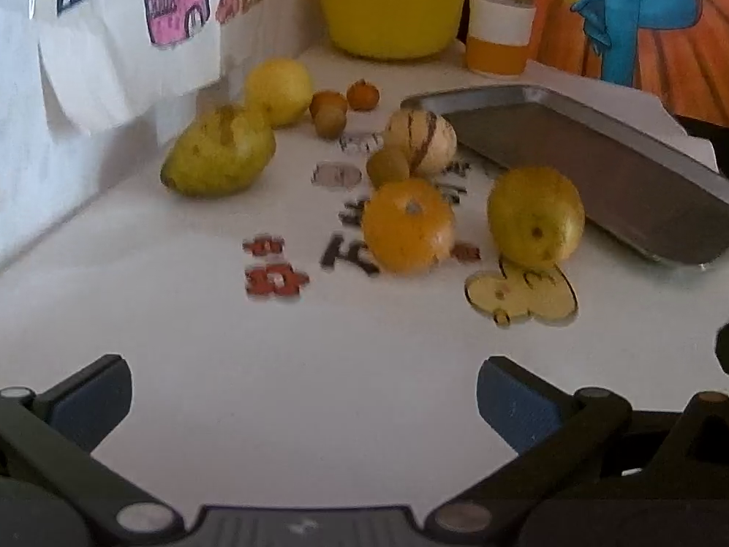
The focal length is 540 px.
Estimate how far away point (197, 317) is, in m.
0.235
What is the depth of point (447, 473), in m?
0.170
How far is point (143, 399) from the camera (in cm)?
19.2
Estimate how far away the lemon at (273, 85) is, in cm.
42.3
